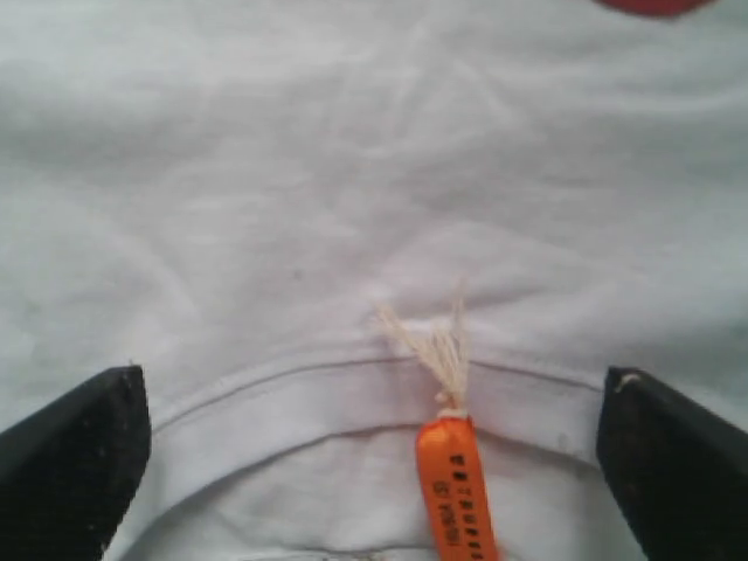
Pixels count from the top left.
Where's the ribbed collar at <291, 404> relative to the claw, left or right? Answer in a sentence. Measured against the claw, the ribbed collar at <291, 404> lies left.
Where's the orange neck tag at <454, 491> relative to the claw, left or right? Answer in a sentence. Measured against the claw, the orange neck tag at <454, 491> lies right.
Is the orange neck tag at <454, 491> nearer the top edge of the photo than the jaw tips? No.
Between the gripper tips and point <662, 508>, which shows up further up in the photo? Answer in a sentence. In the photo, the gripper tips appear further up.
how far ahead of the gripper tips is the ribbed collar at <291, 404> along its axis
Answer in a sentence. In the gripper's forward direction, the gap from the tips to the ribbed collar at <291, 404> measures 0.8 inches.
